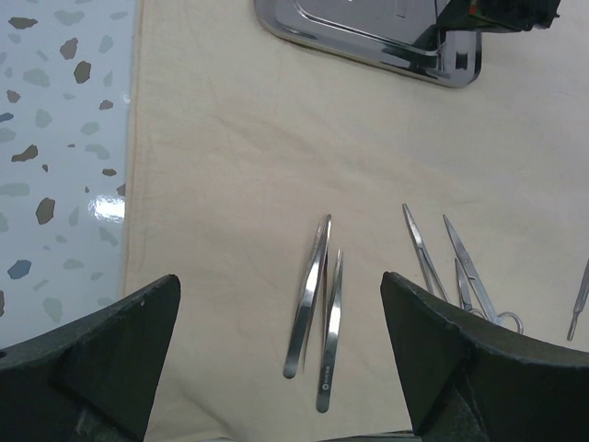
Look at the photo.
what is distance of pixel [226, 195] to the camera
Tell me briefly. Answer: 297 mm.
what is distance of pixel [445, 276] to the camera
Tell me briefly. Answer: 330 mm.
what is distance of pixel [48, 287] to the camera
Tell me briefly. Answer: 256 mm.
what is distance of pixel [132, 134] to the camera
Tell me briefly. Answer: 289 mm.
